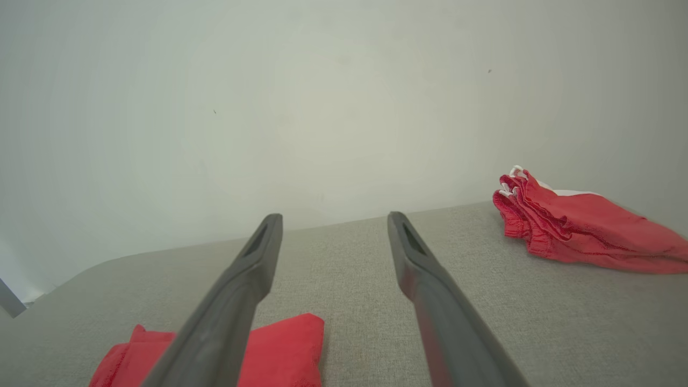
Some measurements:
<question>How much depth separates point (497, 350) from point (597, 144)? No need to be exact.</question>
<answer>About 46 cm.</answer>
<question>How far off is point (497, 350) from point (425, 159)? No need to be exact.</question>
<answer>About 55 cm.</answer>
<question>Based on this photo, what's the distance between point (561, 337) and point (597, 144)? No need to be exact.</question>
<answer>About 53 cm.</answer>
<question>how far away is point (606, 27) from the camera in this shot
No need to be exact.</question>
<answer>About 44 cm.</answer>
<question>Tell me the distance between the camera and point (443, 286). No need to be exact.</question>
<answer>About 7 cm.</answer>
<question>Point (198, 223) from point (443, 286), distance? No need to be exact.</question>
<answer>About 75 cm.</answer>
<question>How far off is point (561, 337) from whoever took this picture? No need to be exact.</question>
<answer>About 21 cm.</answer>
<question>between point (198, 223) and point (425, 159) which is further from camera</question>
<answer>Point (198, 223).</answer>
